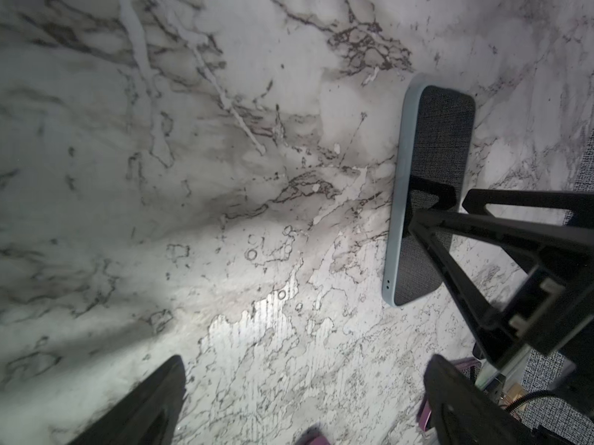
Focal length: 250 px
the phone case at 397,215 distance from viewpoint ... 172 mm
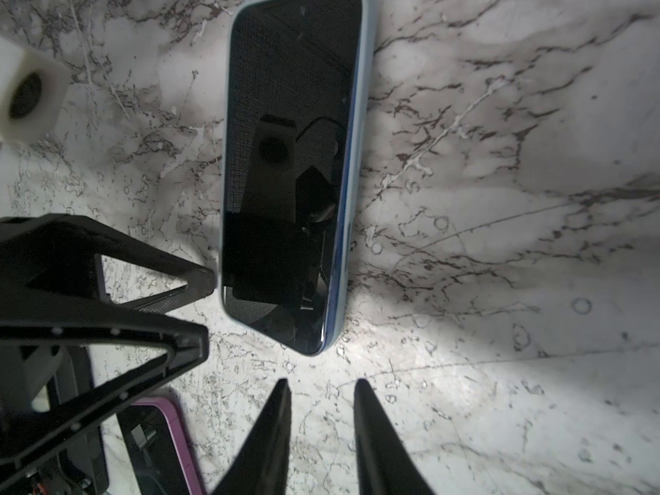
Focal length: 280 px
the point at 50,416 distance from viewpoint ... 97 mm
